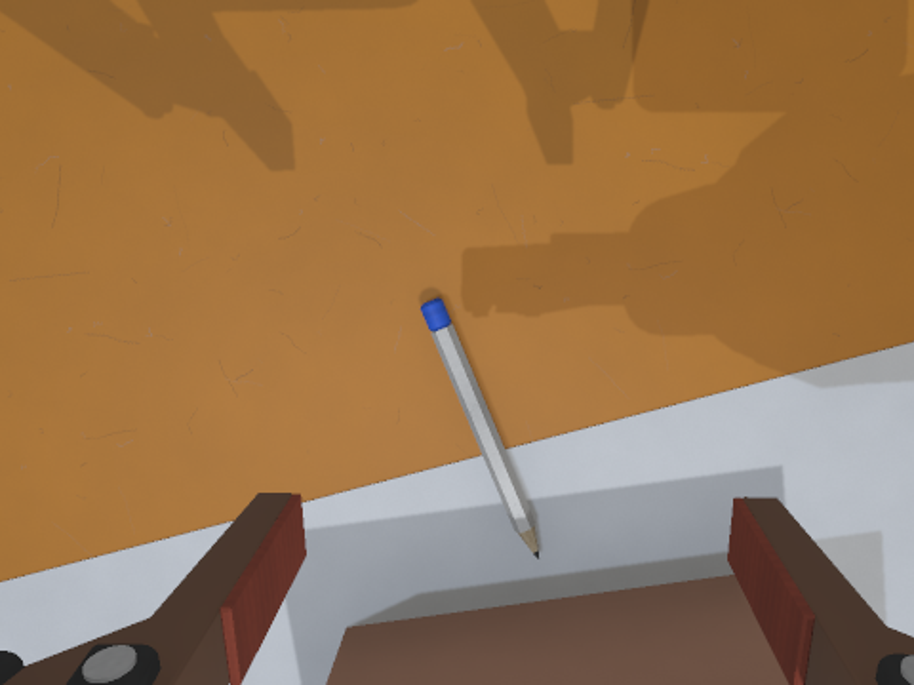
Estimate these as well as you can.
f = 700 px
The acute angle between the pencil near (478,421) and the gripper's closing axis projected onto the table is 68 deg.
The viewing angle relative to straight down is 9 deg.
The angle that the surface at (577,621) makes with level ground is 90 deg.
